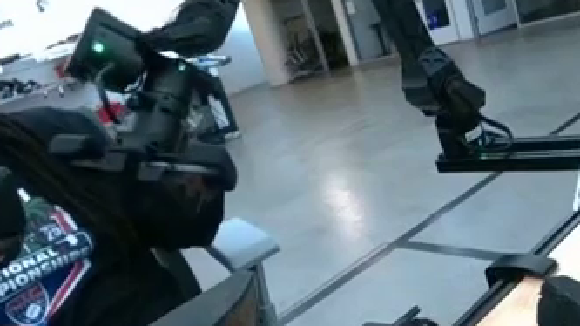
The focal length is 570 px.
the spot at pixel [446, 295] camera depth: 207.1 centimetres
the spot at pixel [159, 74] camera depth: 67.3 centimetres
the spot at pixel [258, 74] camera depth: 582.8 centimetres
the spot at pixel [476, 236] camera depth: 247.2 centimetres
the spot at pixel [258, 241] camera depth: 100.3 centimetres
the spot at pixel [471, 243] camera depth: 241.0 centimetres
